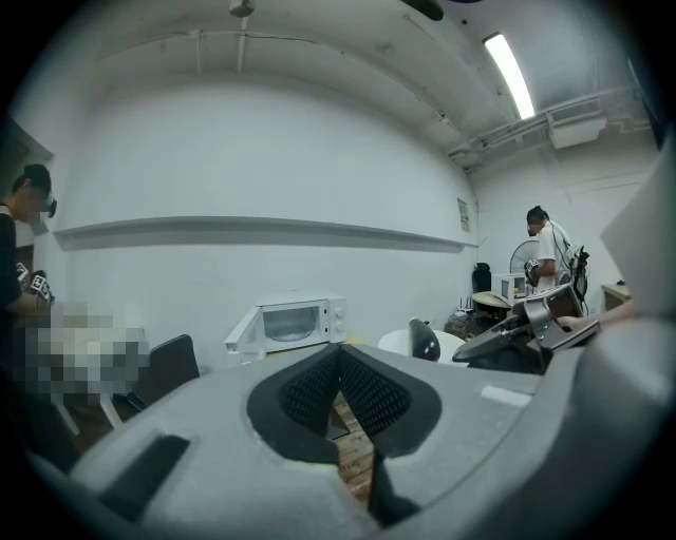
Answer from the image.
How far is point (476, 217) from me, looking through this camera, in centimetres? about 254.0 cm
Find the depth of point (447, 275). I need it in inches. about 83.2 in
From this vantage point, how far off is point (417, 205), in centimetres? about 161.8 cm
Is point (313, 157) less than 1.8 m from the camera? yes
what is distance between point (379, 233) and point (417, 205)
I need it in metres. about 0.607 m
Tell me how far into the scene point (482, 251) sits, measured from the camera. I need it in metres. about 2.505 m
